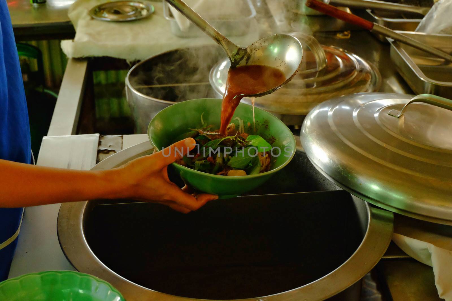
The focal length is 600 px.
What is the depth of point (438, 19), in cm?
127.5
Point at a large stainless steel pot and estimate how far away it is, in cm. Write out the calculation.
Location: (169, 81)
Opposite edges: (130, 105), (220, 50)
Size in pixels = √((220 − 130)² + (105 − 50)²) = 105 px
True size ≈ 22.9 cm
Depth = focal length × true size / size in pixels = 600 × 22.9 / 105 = 130.9 cm
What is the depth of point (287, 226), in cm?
91.3
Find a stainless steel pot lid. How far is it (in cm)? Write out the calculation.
Location: (312, 82)
Opposite edges: (218, 93), (378, 72)
Size in pixels = √((378 − 218)² + (93 − 72)²) = 161 px
True size ≈ 28.9 cm
Depth = focal length × true size / size in pixels = 600 × 28.9 / 161 = 107.7 cm
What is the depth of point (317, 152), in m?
0.84
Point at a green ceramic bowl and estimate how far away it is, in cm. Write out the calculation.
Location: (211, 116)
Opposite edges: (149, 125), (291, 158)
Size in pixels = √((291 − 149)² + (158 − 125)²) = 146 px
True size ≈ 21.0 cm
Depth = focal length × true size / size in pixels = 600 × 21.0 / 146 = 86.3 cm
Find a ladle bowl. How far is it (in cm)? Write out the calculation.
Location: (275, 57)
Opposite edges: (237, 66), (302, 47)
Size in pixels = √((302 − 237)² + (66 − 47)²) = 68 px
True size ≈ 10.4 cm
Depth = focal length × true size / size in pixels = 600 × 10.4 / 68 = 91.8 cm
